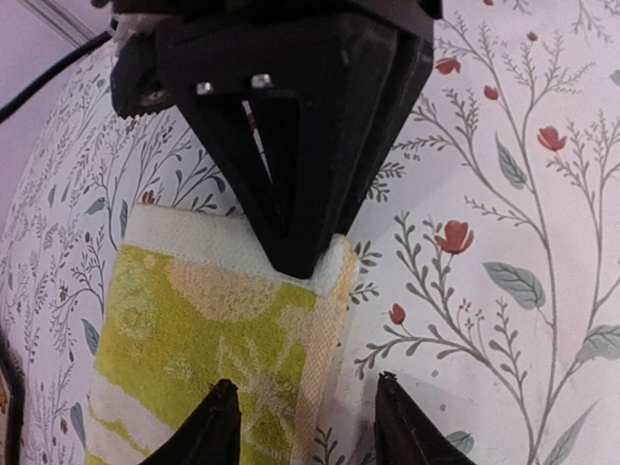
To center the towel located at column 201, row 312 on the gripper's axis, what sideways and vertical motion is required?
4.2 centimetres to the left, 0.5 centimetres up
How much approach distance remains between the fingertips and the towel located at column 201, row 312?
3.3 centimetres
